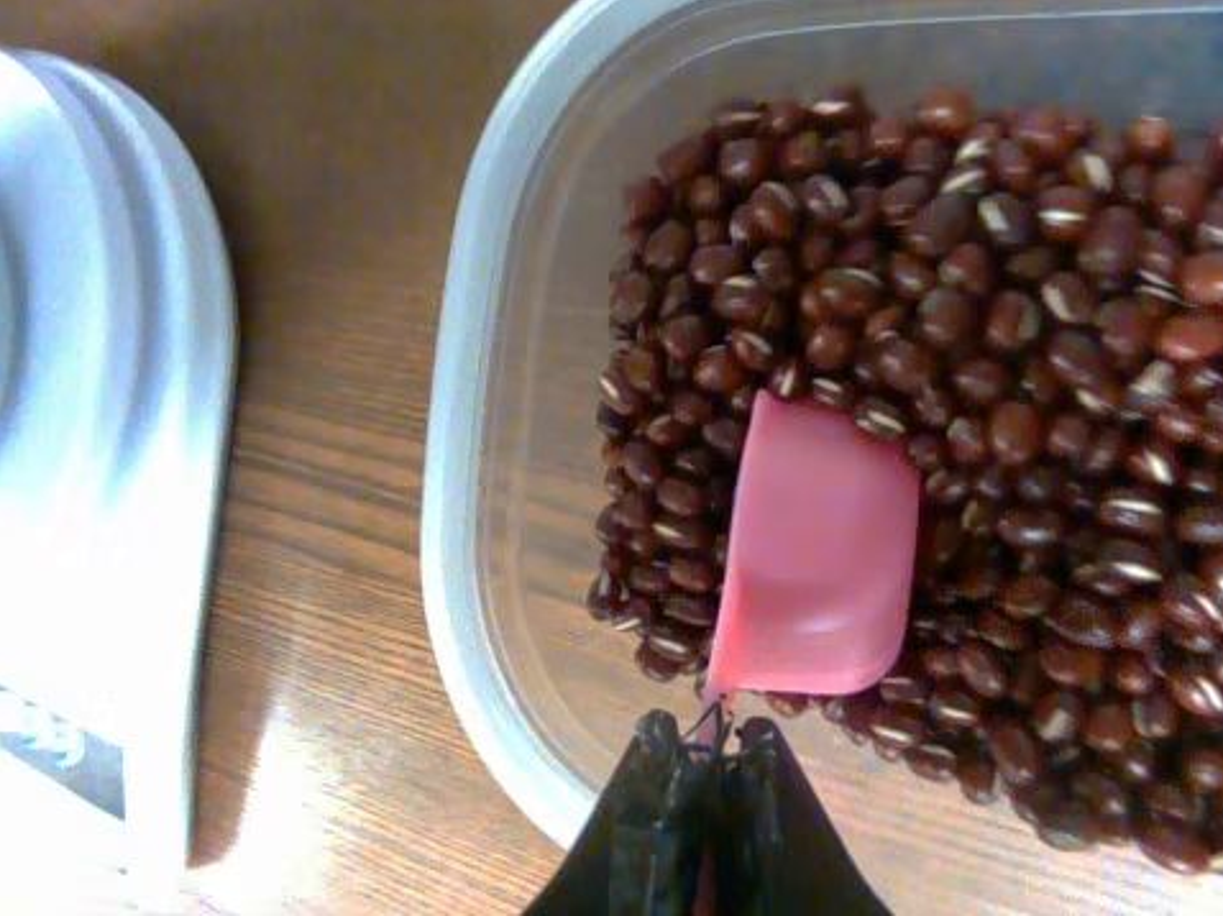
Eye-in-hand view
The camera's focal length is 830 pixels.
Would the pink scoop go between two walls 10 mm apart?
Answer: nope
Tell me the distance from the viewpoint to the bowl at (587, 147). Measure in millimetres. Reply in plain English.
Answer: Maybe 109 mm.
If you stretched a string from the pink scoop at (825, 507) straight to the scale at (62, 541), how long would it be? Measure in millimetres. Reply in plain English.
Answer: About 211 mm.
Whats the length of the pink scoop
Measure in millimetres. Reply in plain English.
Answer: It comes to about 36 mm.
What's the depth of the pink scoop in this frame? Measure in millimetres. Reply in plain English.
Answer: It's about 108 mm away.
